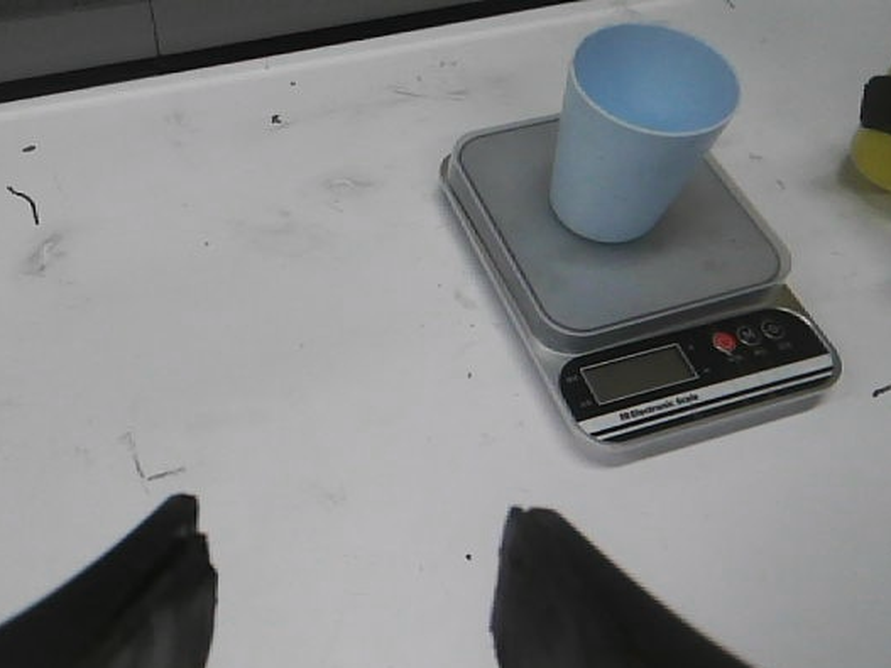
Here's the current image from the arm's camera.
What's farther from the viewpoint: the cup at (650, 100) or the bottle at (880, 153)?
bottle
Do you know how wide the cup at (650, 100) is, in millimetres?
68
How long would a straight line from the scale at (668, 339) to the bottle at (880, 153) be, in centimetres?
19.3
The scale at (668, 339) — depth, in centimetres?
41.3
